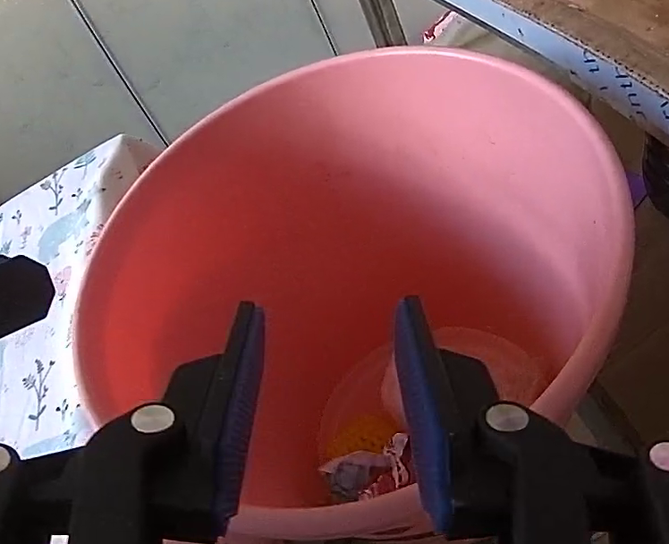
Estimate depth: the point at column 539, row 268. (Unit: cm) 28.6 cm
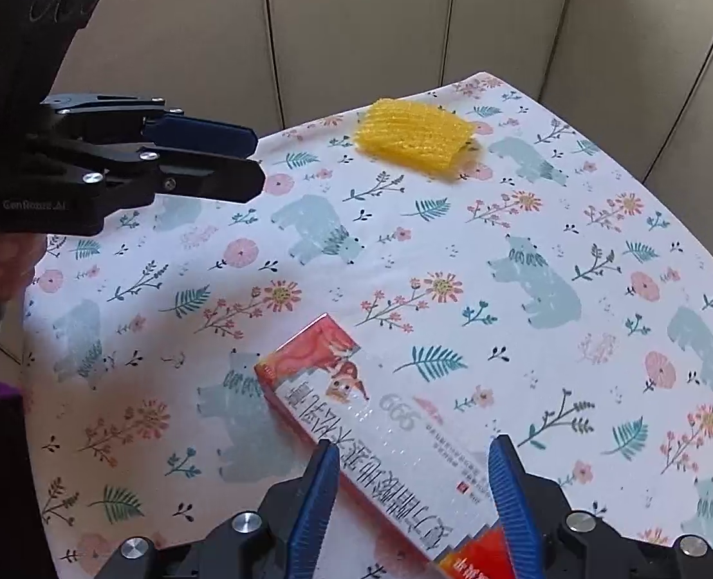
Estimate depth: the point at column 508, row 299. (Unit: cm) 19.8 cm
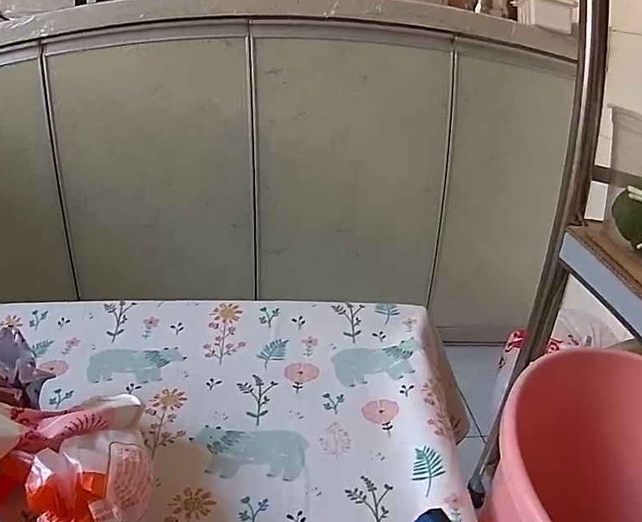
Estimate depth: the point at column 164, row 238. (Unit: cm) 101.8 cm
